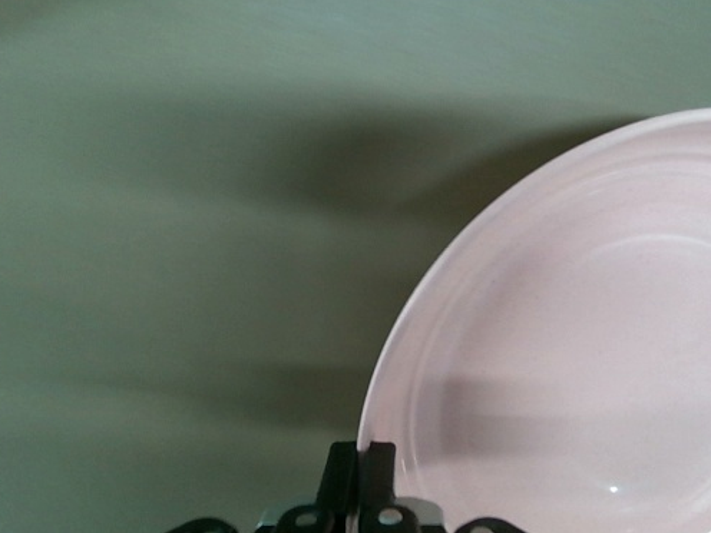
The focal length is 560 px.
Input: Does the camera see pixel column 177, row 318 from a shorter distance than pixel column 430, row 397?
Output: No.
Input: Distance from pixel column 217, row 75 to pixel column 177, row 318?
Output: 8.6 centimeters.
Input: What depth does the camera see pixel column 242, row 406 at?
Output: 21.3 centimeters.
Input: What's the distance to pixel column 359, row 219 from the camera position?
Output: 18.8 centimeters.
Input: How far would I have to move to get from pixel column 430, row 397 to pixel column 242, row 406 in a straight line?
Output: 7.9 centimeters.
Input: How far away does pixel column 671, row 503 sit from the point where this was shot?
Output: 18.8 centimeters.
